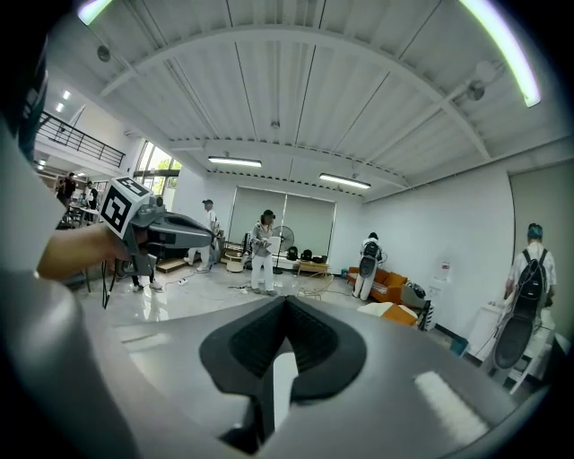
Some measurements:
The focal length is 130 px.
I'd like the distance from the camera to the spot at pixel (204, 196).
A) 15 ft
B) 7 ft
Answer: A) 15 ft
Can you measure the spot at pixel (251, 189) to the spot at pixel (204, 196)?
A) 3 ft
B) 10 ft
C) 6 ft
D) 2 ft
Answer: C) 6 ft
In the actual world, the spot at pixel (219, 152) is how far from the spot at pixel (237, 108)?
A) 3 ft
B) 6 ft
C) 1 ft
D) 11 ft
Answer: B) 6 ft
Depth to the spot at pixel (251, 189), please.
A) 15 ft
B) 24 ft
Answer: A) 15 ft
